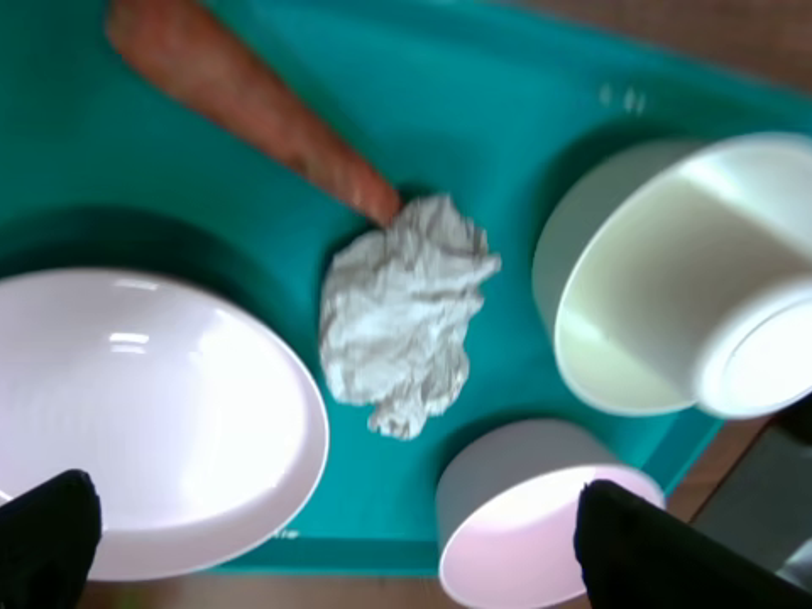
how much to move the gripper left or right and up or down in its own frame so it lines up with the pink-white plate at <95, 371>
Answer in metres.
0.107 metres left / 0.059 metres down.
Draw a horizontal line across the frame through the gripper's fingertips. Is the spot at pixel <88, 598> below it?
Yes.
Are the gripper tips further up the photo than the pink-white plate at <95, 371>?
No.
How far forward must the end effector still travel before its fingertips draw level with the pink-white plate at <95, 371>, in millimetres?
Approx. 132 millimetres.
